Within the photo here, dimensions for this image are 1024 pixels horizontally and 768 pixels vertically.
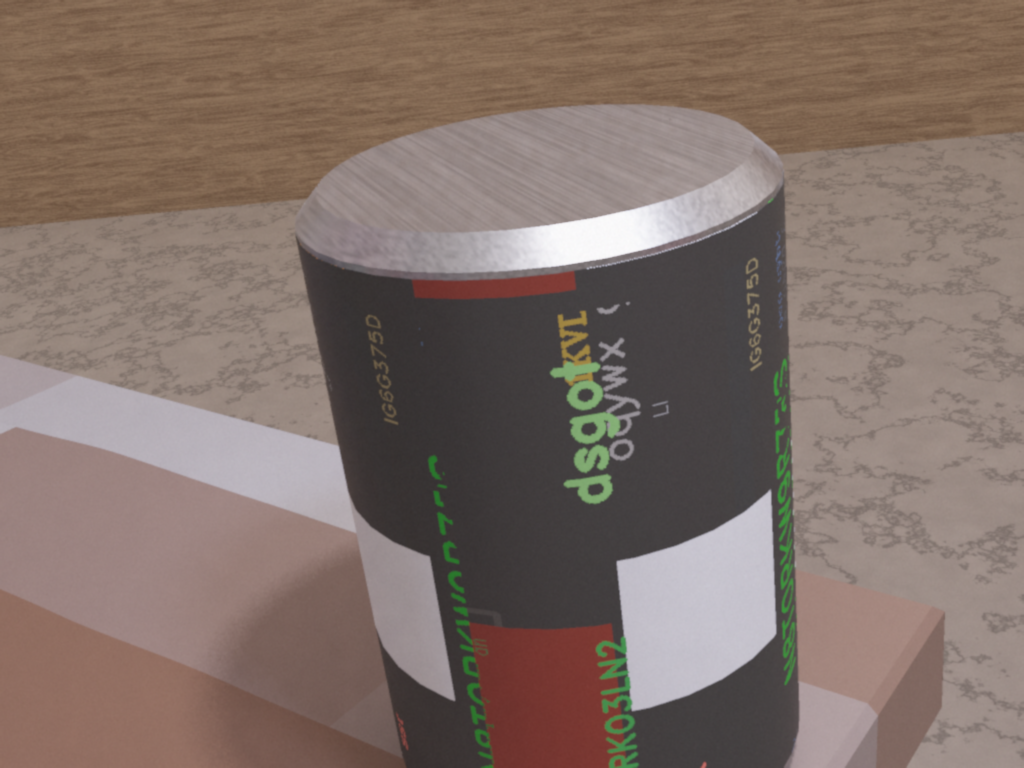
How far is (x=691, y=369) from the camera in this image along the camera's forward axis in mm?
167

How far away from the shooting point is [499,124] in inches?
8.27

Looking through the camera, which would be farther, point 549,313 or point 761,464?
point 761,464

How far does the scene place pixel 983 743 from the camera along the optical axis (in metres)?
1.330

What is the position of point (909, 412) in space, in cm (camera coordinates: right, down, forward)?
(64.6, 4.6, 201.2)

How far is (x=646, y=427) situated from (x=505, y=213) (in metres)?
0.034

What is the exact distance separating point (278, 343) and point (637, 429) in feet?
8.216

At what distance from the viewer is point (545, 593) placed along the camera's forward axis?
17.7 centimetres

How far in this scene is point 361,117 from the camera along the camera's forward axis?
348.9cm

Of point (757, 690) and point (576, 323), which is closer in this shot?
point (576, 323)

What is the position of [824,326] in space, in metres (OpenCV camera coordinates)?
(0.595, -0.109, 2.357)

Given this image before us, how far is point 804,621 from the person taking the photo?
25.5 cm

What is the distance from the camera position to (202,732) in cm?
24.7

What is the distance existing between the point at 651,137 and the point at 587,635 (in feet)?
0.249

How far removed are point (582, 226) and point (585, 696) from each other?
0.236ft

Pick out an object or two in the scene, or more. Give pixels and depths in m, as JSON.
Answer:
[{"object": "can", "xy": [568, 434], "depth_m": 0.166}]

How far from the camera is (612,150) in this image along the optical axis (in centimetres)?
18.6
